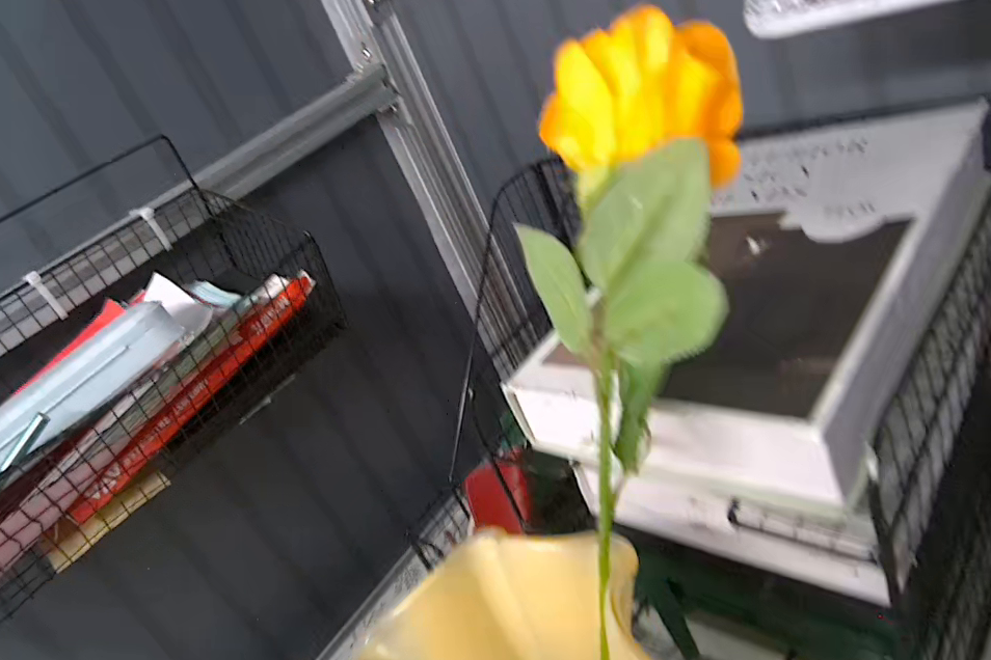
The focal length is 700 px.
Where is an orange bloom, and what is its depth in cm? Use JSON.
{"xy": [650, 90], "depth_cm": 24.0}
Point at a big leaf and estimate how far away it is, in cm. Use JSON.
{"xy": [650, 216], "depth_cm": 23.4}
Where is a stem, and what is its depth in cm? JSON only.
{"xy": [609, 367], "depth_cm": 23.8}
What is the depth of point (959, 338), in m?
0.335
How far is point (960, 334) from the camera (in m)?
0.338
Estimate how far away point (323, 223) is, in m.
0.674
